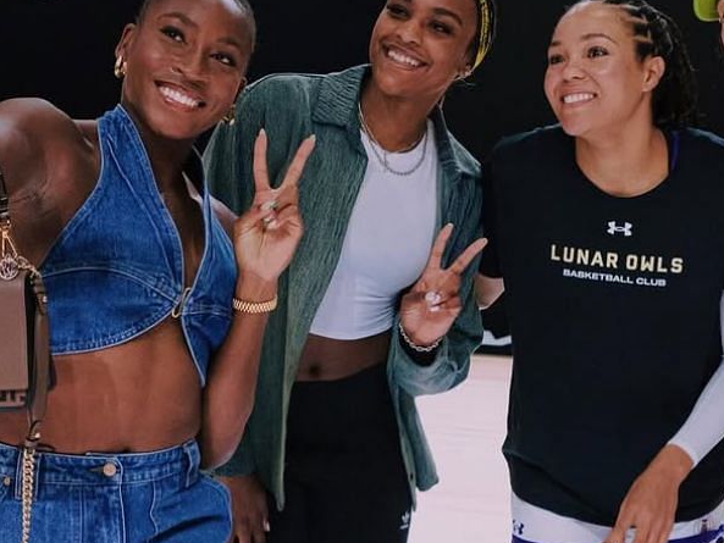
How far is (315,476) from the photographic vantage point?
2.50 metres

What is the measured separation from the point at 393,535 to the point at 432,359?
13.6 inches

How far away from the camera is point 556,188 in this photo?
2.32 meters

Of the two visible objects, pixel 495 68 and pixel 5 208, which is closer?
pixel 5 208

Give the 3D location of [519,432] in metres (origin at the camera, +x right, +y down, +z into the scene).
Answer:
(0.28, 0.28, 2.38)

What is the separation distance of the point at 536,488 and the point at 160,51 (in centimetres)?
98

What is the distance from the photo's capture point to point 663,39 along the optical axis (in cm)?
234

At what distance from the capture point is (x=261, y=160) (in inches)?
83.9

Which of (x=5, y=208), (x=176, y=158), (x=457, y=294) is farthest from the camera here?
(x=457, y=294)

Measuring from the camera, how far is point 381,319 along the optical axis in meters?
2.54

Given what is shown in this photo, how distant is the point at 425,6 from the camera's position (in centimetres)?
248

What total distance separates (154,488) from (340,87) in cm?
97

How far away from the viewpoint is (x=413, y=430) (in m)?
2.59

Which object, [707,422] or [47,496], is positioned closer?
[47,496]

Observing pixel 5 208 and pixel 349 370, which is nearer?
pixel 5 208

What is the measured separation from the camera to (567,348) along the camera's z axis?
2298 millimetres

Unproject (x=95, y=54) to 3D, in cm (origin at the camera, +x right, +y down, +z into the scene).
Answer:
(-199, -163, 1033)

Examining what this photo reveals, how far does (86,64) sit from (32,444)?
29.1ft

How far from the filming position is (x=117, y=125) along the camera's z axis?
194 centimetres

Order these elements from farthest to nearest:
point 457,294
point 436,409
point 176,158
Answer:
point 436,409
point 457,294
point 176,158

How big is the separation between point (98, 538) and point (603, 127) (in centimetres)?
105

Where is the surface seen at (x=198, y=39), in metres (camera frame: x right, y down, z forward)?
(-0.24, -0.34, 1.99)

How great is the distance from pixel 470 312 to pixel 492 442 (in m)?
3.46
